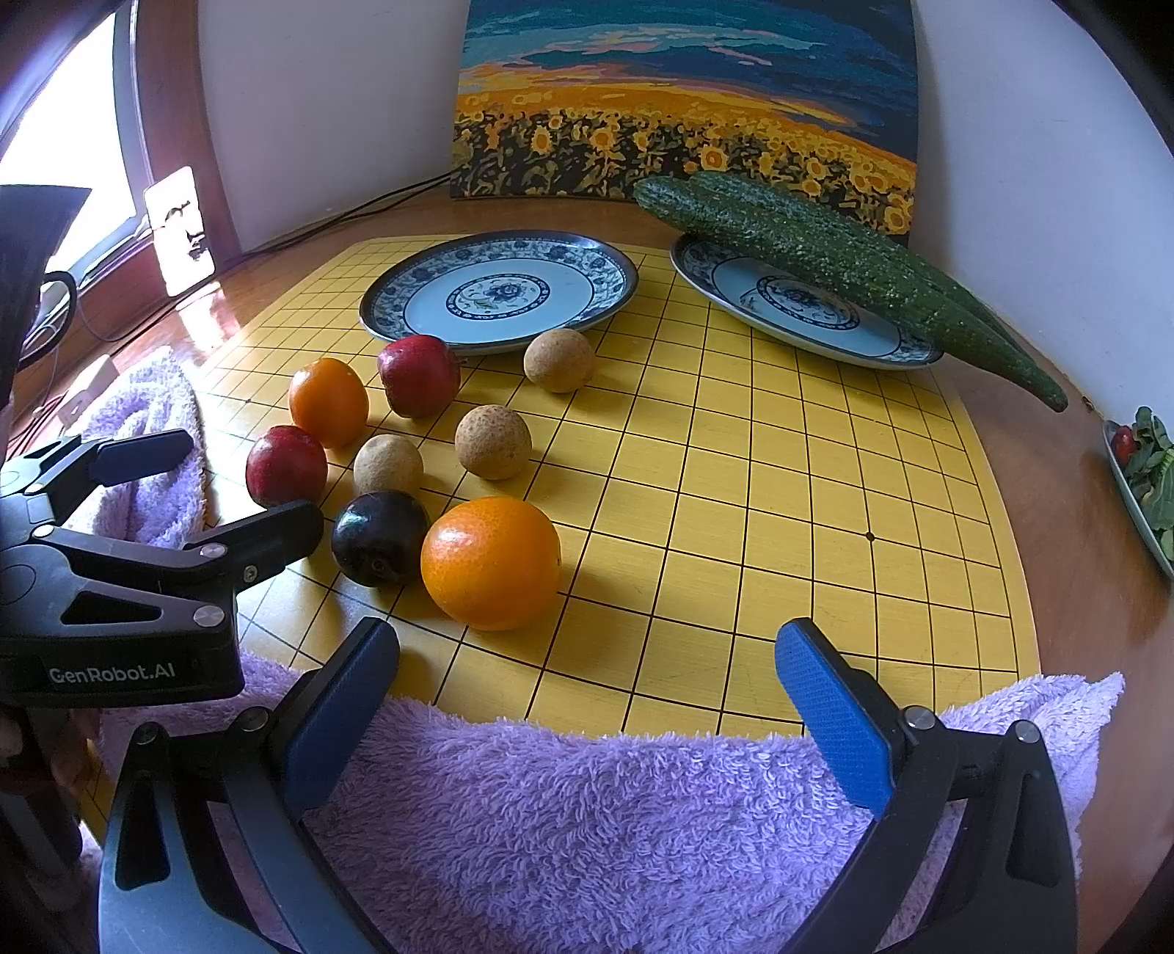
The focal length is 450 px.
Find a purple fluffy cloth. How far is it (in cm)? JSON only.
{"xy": [503, 836], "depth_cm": 6.6}
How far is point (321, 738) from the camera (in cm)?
6.2
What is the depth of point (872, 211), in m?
0.323
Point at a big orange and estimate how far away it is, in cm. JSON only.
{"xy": [491, 555], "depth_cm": 9.8}
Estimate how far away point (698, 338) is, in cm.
20.7
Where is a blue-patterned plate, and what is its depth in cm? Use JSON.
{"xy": [486, 293], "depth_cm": 22.8}
